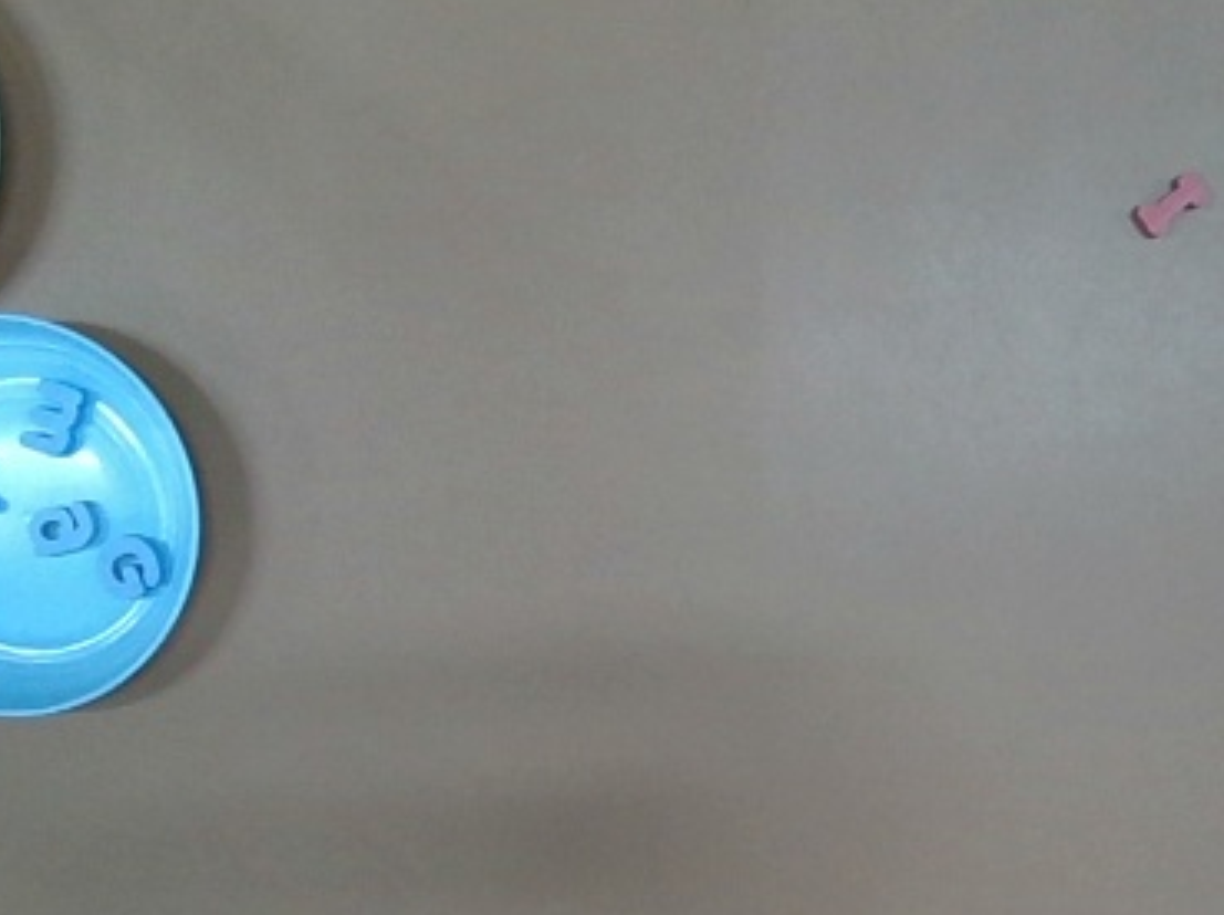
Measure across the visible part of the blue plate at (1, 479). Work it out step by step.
Actual size ≈ 19.7 cm
Edge pixels: (4, 316), (4, 714)
Size in pixels = 714 − 316 = 398 px
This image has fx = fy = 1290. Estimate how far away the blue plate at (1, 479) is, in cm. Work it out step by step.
Distance from the camera = focal length × actual size ÷ size in pixels = 1290 × 19.7 ÷ 398 = 63.9 cm
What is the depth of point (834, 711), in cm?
64.4
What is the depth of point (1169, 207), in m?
0.610
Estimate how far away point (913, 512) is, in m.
0.633
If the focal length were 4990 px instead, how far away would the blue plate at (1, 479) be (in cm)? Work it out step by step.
Distance from the camera = focal length × actual size ÷ size in pixels = 4990 × 19.7 ÷ 398 = 247.0 cm
